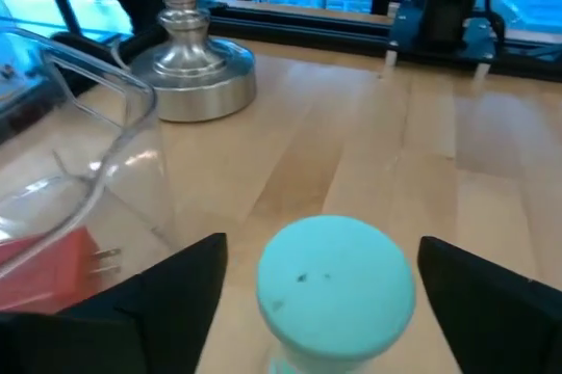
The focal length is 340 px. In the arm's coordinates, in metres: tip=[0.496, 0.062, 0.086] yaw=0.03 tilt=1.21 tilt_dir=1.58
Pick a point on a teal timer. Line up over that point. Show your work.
Teal timer: at (334, 274)
Where the gripper would land: (321, 249)
Error right in the picture ≈ 0.002 m
Error up in the picture ≈ -0.016 m
Picture right, in the arm's axes = (cos(yaw), sin(yaw)) = (cos(0.03), sin(0.03)) = (1.000, 0.030)
Picture up, in the arm's axes = (-sin(yaw), cos(yaw)) = (-0.030, 1.000)
Move = error right × picture right + error up × picture up = 0.002 × (1.000, 0.030) + (-0.016) × (-0.030, 1.000) = (0.002, -0.016) m
New position = tip + move = (0.496, 0.062) + (0.002, -0.016) = (0.498, 0.046) m
Distance to move = √(0.002² + (-0.016)²) = 0.016 m
Lined up before the move (within 0.02 m)? 0.016 < 0.02, so yes
